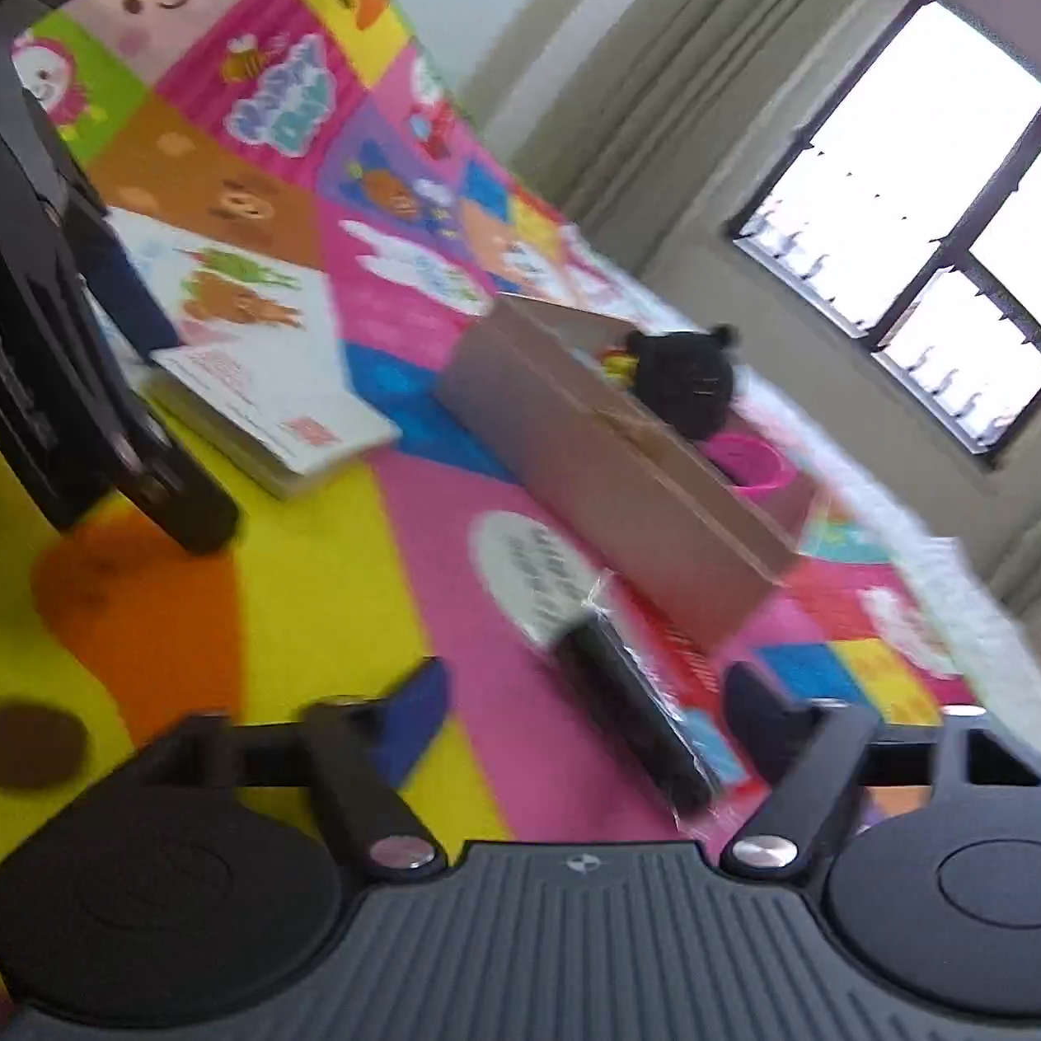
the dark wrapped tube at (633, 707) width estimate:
0.022 m
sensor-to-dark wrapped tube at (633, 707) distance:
0.189 m
